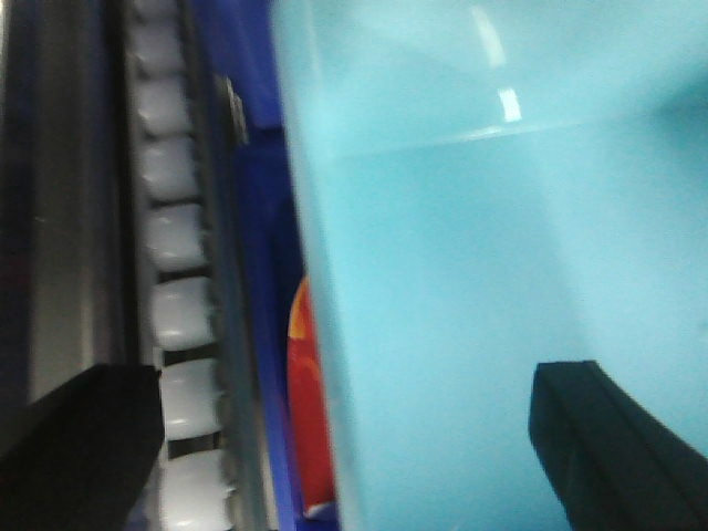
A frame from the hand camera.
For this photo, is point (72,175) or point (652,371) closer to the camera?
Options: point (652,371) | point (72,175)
point (652,371)
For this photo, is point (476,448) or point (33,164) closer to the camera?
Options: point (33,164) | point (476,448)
point (476,448)
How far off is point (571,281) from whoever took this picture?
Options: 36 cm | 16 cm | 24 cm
24 cm
